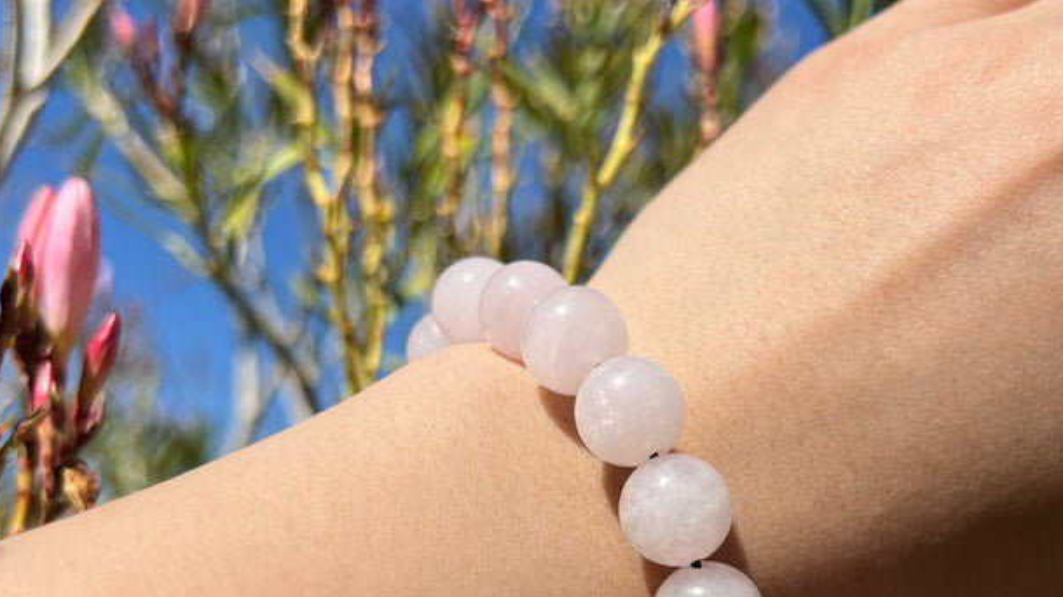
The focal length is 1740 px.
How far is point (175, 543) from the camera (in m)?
0.182
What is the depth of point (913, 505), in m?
0.208
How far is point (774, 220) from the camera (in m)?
0.228
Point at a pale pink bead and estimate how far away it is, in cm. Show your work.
Pixel: (674, 510)
Endpoints: (618, 515), (730, 503)
Size in pixels = √((730 − 618)² + (515 − 503)²) = 113 px
Physical size ≈ 1.2 cm
Distance from the camera = focal length × physical size / size in pixels = 1740 × 1.2 / 113 = 18.5 cm
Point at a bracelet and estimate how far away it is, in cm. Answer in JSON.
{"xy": [646, 503], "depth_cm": 19.4}
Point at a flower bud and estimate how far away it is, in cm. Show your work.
Pixel: (68, 262)
Endpoints: (60, 355), (75, 177)
Size in pixels = √((75 − 60)² + (355 − 177)²) = 179 px
Physical size ≈ 2.5 cm
Distance from the camera = focal length × physical size / size in pixels = 1740 × 2.5 / 179 = 24.3 cm
